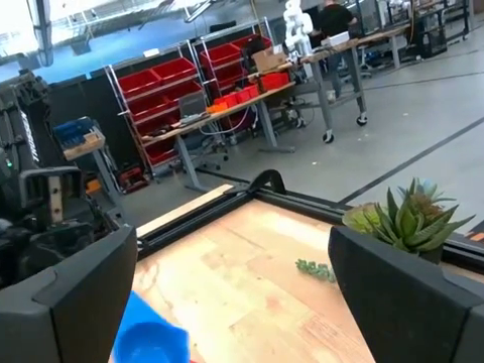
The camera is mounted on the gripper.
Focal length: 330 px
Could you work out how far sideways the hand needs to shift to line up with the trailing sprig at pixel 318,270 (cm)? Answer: right by 15 centimetres
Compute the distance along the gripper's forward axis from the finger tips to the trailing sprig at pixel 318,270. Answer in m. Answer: approx. 0.27 metres
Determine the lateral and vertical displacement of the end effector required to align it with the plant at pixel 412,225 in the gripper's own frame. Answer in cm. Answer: right by 20 centimetres / down by 10 centimetres
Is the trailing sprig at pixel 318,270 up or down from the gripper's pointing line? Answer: down
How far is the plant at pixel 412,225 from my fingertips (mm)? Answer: approx. 294 millimetres
